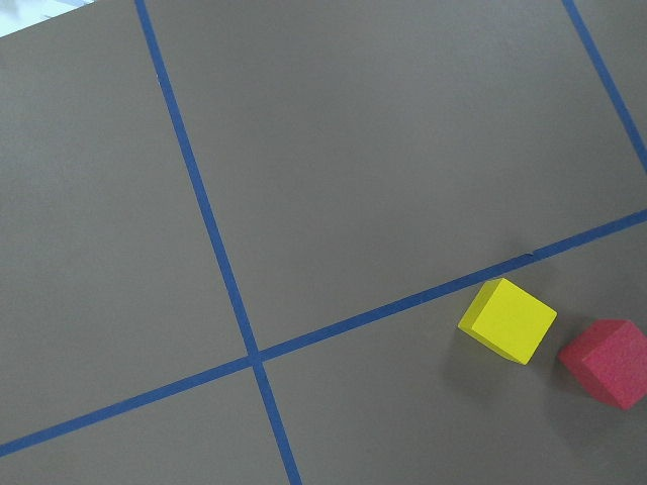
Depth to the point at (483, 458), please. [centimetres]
About 40.9 centimetres from the camera.
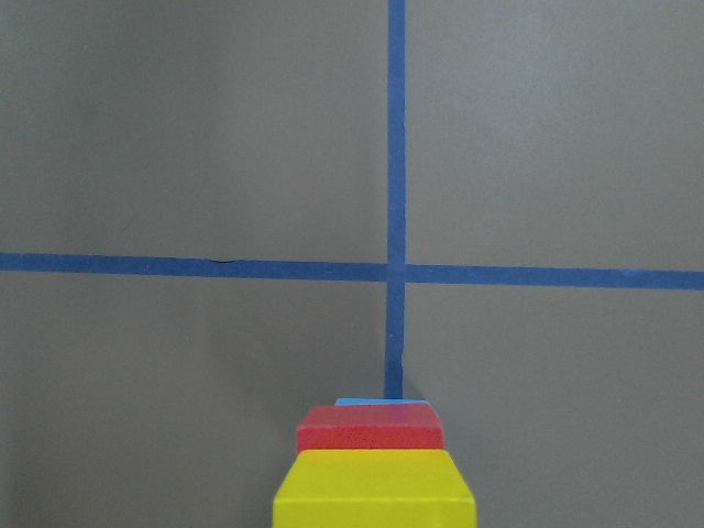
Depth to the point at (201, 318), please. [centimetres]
About 28.0 centimetres from the camera.
